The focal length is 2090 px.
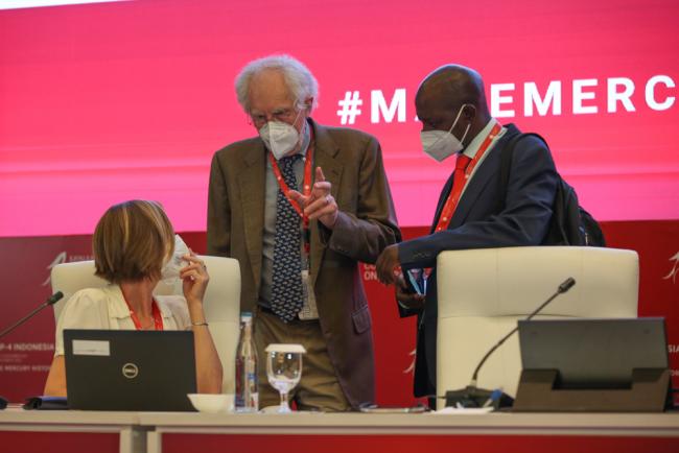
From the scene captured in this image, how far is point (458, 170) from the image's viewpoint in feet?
21.2

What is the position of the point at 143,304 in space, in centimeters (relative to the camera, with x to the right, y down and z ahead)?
(-53, 21, 562)

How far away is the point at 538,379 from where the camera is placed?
4.05m

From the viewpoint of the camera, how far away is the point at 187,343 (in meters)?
4.32

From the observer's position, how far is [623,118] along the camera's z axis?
891cm

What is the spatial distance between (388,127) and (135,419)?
5490 mm

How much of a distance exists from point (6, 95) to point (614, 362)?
670 cm

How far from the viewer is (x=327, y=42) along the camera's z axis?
31.5ft

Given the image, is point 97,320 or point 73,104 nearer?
point 97,320

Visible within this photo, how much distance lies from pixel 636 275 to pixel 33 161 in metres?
5.32

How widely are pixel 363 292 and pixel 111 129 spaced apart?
11.7ft

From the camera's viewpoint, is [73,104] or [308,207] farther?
[73,104]

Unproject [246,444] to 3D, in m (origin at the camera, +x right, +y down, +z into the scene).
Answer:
(-0.18, 0.41, 3.93)

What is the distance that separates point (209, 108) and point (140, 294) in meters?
4.26

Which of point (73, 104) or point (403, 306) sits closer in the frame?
point (403, 306)

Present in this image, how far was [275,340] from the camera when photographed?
630cm

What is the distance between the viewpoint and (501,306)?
5.48 metres

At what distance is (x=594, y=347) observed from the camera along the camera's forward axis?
4047mm

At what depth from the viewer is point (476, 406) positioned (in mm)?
4246

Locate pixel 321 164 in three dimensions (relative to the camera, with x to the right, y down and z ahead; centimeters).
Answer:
(-6, -19, 654)

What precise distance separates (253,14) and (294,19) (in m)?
0.21

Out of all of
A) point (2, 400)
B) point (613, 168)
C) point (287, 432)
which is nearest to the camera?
point (287, 432)

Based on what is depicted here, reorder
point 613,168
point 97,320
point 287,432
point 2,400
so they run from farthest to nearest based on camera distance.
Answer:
point 613,168 > point 97,320 > point 2,400 > point 287,432
